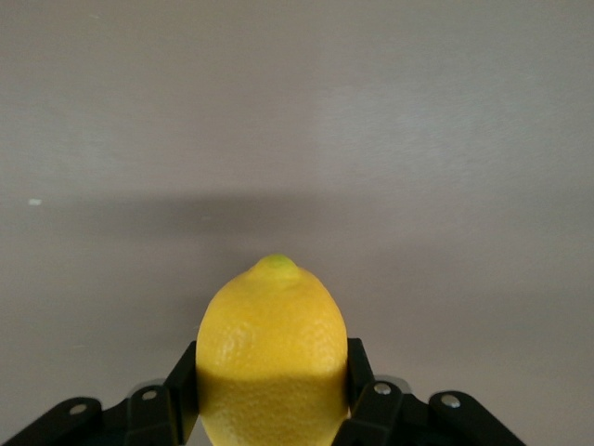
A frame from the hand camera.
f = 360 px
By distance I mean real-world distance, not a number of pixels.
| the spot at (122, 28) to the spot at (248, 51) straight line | 86 mm |
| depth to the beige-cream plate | no beige-cream plate visible |
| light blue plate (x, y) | not in this picture |
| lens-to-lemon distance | 116 mm |
